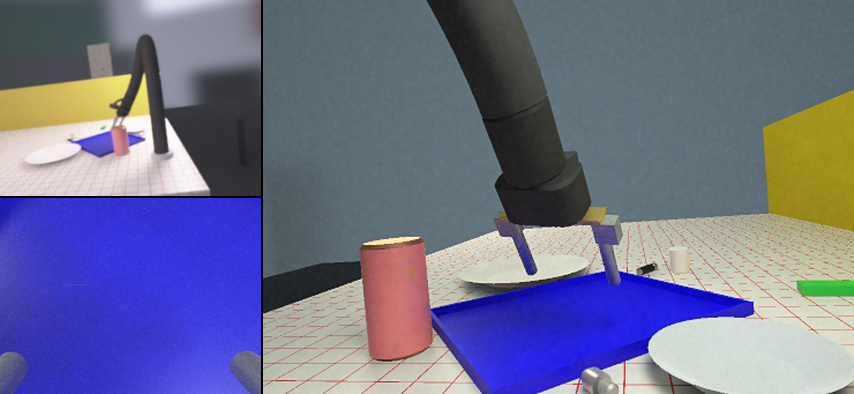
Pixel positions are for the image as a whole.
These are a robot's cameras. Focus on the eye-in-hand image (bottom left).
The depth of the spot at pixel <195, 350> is 0.168m.
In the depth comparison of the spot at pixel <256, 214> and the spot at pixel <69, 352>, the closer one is the spot at pixel <69, 352>.
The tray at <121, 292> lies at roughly 0.182m from the camera.
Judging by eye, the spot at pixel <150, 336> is 0.171m from the camera.
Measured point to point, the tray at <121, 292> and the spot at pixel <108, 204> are 0.083m apart.
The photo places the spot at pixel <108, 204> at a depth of 0.209m.
